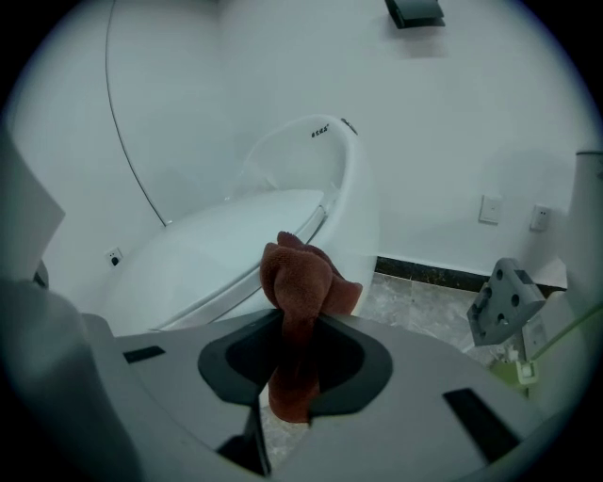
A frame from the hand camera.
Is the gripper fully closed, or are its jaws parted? Its jaws are parted.
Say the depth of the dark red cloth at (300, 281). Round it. Roughly 0.09 meters.
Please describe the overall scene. A gripper is in the foreground with a reddish-brown cloth between its dark jaws. Behind it, a large, smooth white object with a rounded shell stands in a room with plain pale walls and a grey floor. Wall sockets are visible, and part of a grey device with dark round holes appears on the right.
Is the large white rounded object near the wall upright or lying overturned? The large white rounded object is standing upright on the floor.
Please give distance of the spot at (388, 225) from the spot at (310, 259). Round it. Roughly 0.55 meters.
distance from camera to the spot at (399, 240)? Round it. Roughly 0.52 meters.
